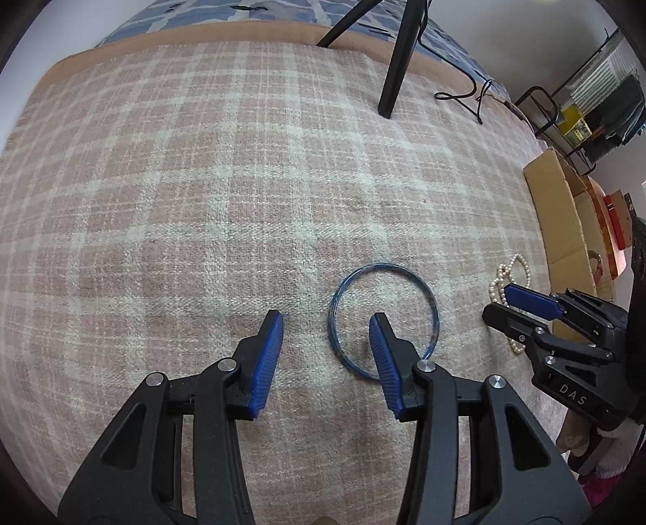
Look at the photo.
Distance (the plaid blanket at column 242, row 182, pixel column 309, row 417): 13.7 cm
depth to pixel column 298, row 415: 10.7 cm
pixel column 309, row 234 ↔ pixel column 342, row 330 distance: 5.6 cm
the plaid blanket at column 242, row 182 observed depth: 13.9 cm
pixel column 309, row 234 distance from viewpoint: 14.0 cm
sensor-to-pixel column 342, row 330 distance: 12.8 cm
